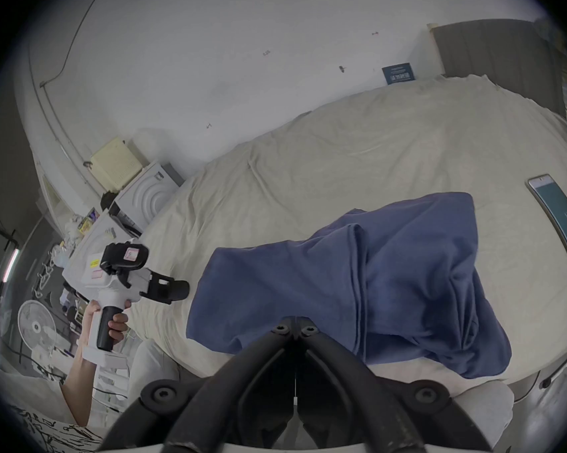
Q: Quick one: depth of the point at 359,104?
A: 62.6 centimeters.
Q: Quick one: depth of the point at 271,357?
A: 6.4 centimeters.
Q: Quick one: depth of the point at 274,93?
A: 98.4 centimeters.
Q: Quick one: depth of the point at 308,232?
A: 28.6 centimeters.
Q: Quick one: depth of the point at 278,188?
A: 42.5 centimeters.
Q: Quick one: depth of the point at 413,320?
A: 10.2 centimeters.
